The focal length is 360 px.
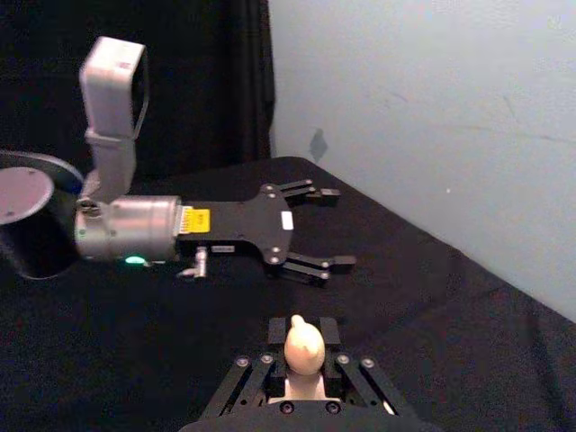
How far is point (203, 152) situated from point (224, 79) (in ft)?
0.606

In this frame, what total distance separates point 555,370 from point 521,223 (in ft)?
0.529

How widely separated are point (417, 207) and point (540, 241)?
0.179 metres

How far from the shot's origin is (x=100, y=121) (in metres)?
0.193

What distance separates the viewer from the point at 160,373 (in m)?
0.320

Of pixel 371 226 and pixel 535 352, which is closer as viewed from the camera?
pixel 535 352

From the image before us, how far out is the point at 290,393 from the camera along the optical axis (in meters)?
0.144

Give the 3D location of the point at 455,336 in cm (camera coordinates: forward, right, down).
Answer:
(36.0, 17.4, 12.3)

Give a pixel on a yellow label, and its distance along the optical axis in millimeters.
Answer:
[196, 219], 299 millimeters

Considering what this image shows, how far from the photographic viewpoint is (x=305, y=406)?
97mm

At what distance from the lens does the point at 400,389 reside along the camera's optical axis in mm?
311

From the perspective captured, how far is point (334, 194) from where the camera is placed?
1.109 feet

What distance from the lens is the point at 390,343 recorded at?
35.5 cm

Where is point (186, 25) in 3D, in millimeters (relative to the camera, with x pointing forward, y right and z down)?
(765, -215, -415)

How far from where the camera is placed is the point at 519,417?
0.940 ft

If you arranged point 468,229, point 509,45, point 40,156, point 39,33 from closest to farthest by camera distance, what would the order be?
1. point 40,156
2. point 509,45
3. point 468,229
4. point 39,33

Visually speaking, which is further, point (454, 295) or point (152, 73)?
point (152, 73)

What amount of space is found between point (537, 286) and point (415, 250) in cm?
14.5
